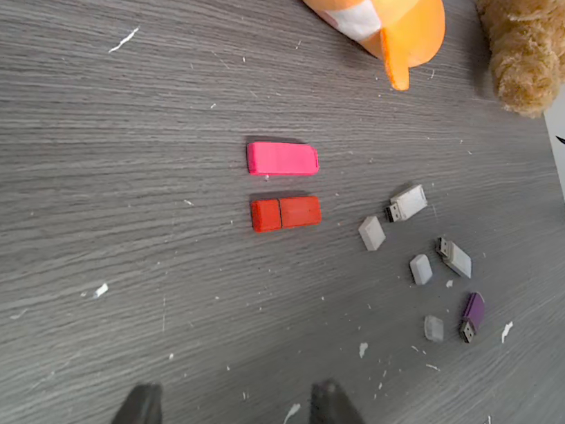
Operator: From the camera, how far is the spot at (328, 5) in cm? Just the number.
Robot: 29.7
Operator: Figure out the depth difference between the spot at (507, 319) and the closer spot at (249, 333)
(in cm) Just the number.
Robot: 24.4
Operator: checking depth order, the spot at (269, 97) or the spot at (535, 371) nearer the camera?
Robot: spot at (269, 97)
Operator: Is the spot at (367, 297) nearer than 20 cm to the camera or not? Return a boolean.
Robot: false
Operator: What's the range from the camera to the spot at (225, 7) in cm? Just the number.
Robot: 28.0
